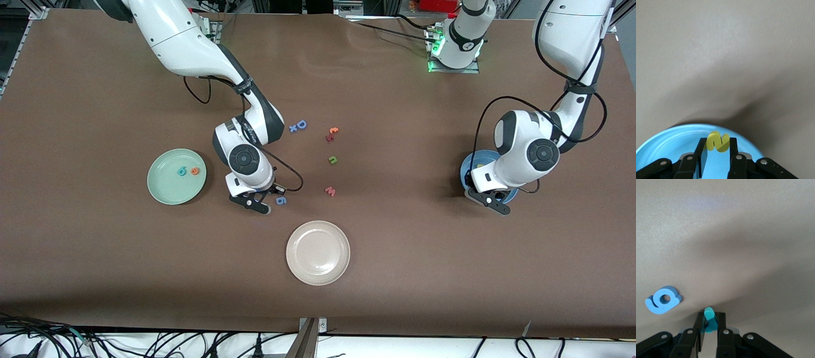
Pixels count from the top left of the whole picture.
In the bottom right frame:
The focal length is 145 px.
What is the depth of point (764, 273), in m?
0.155
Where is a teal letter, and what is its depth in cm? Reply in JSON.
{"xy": [709, 315], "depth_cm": 15.0}
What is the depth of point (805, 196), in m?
0.140
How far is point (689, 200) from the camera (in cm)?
13.8
